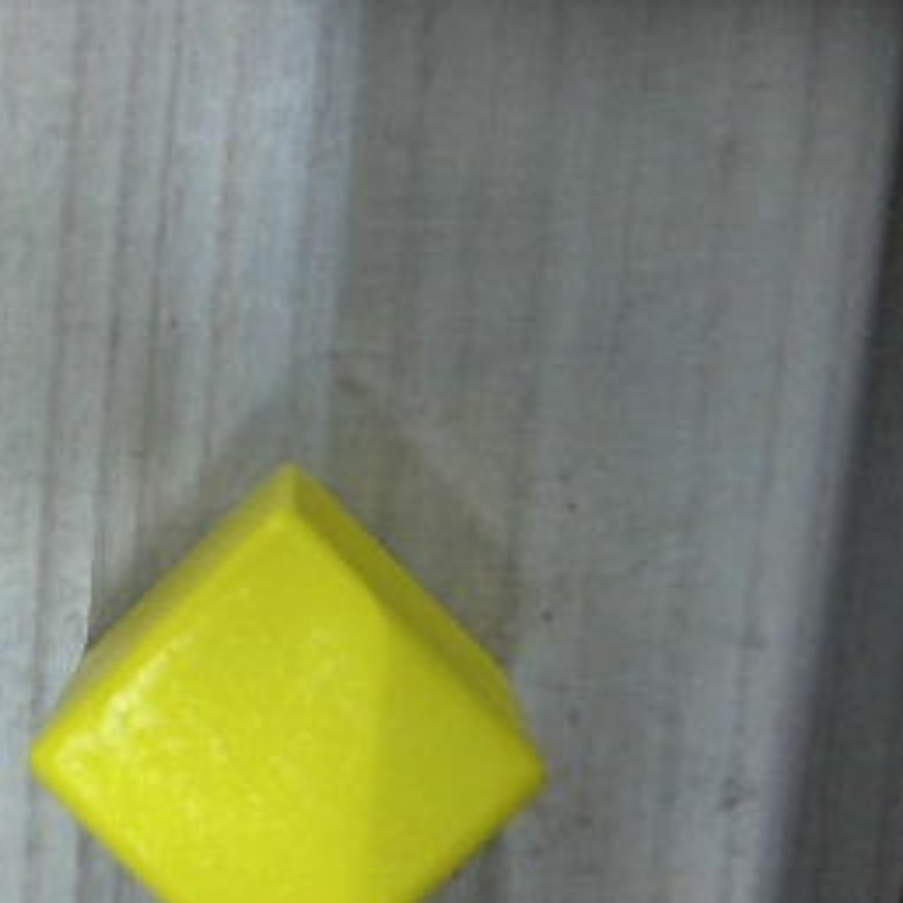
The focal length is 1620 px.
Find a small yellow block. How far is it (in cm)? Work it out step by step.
Location: (281, 740)
Edges: (147, 599), (437, 888)
Size in the image = sqrt((437 - 147)**2 + (888 - 599)**2) = 409 px
Real size ~ 5.4 cm
Depth = focal length * real size / size in the image = 1620 * 5.4 / 409 = 21.4 cm
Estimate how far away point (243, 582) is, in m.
0.210
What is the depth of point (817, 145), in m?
0.251
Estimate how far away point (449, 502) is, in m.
0.256
